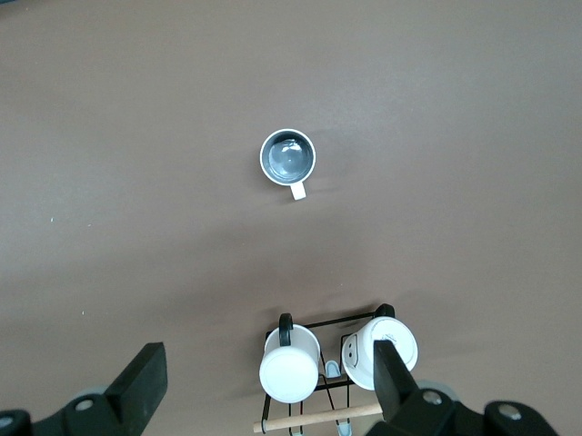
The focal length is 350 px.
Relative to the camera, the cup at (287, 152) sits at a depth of 57.1 cm.
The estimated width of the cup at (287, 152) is 8.2 cm.
